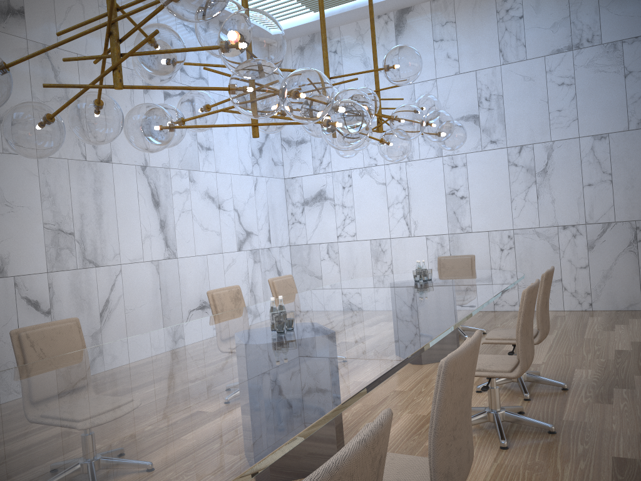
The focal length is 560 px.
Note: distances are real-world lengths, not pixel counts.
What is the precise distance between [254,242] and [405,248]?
255 centimetres

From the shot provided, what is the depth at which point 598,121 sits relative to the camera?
7850 millimetres

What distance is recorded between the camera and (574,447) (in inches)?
133

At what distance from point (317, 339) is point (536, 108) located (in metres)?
6.54

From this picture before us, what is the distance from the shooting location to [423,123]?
14.1ft

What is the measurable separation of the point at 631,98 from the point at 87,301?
755cm

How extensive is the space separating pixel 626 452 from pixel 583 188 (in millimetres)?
5504

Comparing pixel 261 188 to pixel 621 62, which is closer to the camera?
pixel 621 62

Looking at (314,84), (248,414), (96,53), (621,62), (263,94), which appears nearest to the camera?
(248,414)

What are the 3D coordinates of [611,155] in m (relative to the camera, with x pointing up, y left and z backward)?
(1.19, -4.09, -7.79)

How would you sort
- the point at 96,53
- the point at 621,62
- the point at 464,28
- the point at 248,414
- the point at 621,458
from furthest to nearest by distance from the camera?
the point at 464,28 > the point at 621,62 > the point at 96,53 > the point at 621,458 > the point at 248,414

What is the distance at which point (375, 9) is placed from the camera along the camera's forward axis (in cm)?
904

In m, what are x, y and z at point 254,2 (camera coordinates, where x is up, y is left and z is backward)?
(3.72, 1.03, -8.68)

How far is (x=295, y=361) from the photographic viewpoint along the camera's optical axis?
2.63 meters

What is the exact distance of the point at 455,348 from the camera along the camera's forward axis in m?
5.81

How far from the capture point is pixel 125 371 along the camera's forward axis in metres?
2.72

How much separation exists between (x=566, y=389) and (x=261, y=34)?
378cm

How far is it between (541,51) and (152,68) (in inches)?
269

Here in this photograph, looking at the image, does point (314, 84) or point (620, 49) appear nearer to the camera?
point (314, 84)

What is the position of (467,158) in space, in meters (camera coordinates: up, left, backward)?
(1.30, -2.31, -8.74)

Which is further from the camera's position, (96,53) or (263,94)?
(96,53)

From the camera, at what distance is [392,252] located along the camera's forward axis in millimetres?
9412

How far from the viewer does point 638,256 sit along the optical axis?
7697 millimetres
